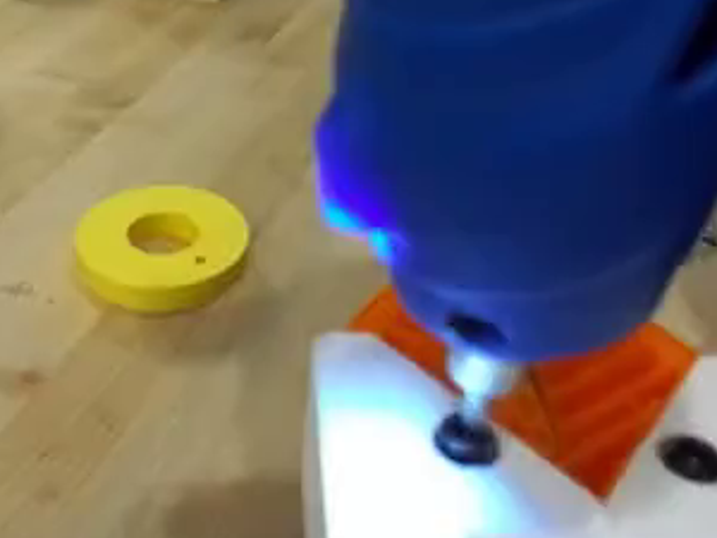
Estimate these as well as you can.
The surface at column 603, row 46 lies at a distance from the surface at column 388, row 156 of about 1.1in.
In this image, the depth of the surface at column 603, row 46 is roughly 3.7in.
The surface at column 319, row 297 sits 17.3in from the camera.
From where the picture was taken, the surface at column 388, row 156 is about 4.3in away.
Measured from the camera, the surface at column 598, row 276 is 4.6in away.
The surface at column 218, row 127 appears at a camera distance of 22.2in.
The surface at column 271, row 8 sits 28.8in from the camera.
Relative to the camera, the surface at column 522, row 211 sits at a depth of 4.3in.
